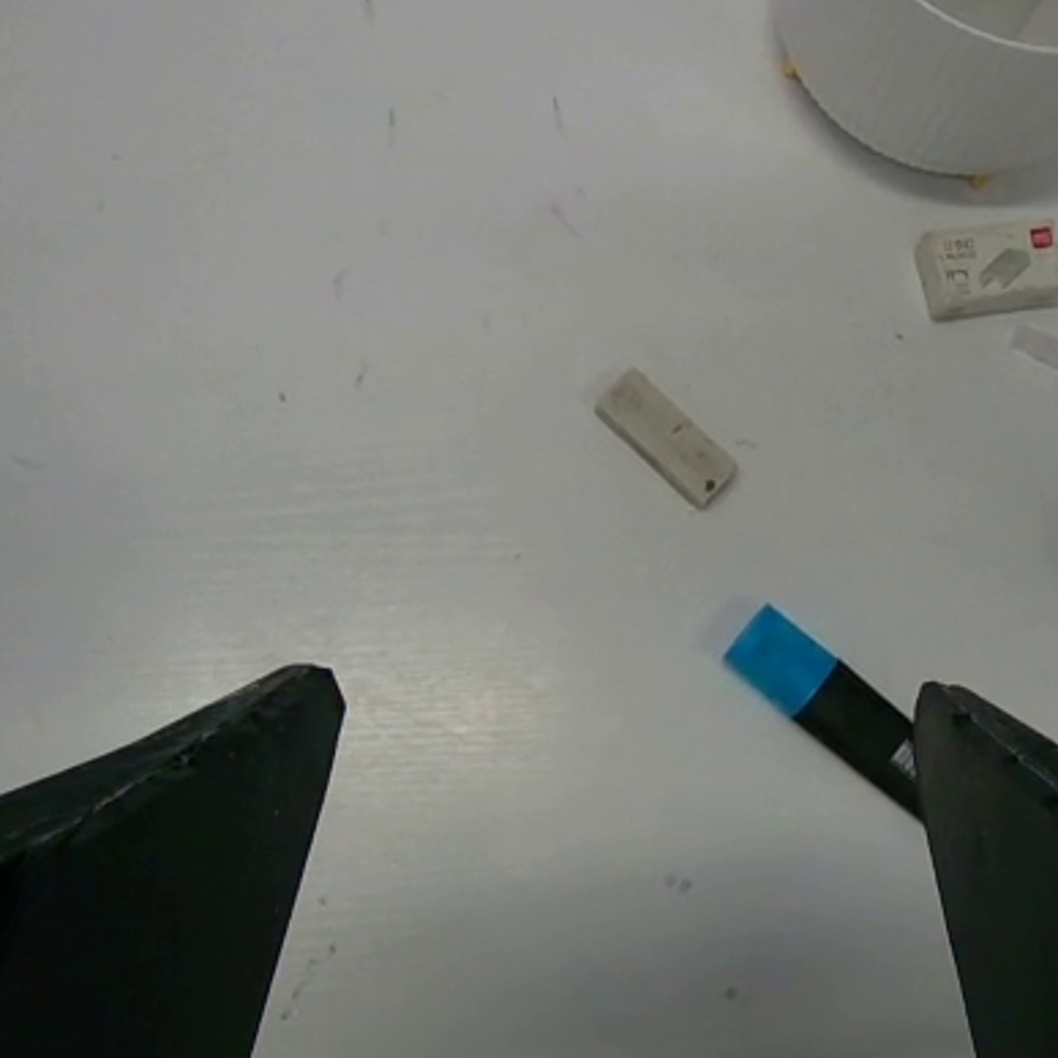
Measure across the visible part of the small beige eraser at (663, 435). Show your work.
True span ~ 5.5 cm
Edges: (610, 386), (722, 490)
Apparent span = sqrt((722 - 610)**2 + (490 - 386)**2) = 153 px
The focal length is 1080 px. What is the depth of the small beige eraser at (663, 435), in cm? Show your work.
Distance = focal length * true span / apparent span = 1080 * 5.5 / 153 = 38.8 cm
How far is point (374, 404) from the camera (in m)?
0.386
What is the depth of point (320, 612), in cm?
36.9
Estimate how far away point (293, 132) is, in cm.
40.2
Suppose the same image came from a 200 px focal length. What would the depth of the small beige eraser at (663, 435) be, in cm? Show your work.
Distance = focal length * true span / apparent span = 200 * 5.5 / 153 = 7.2 cm
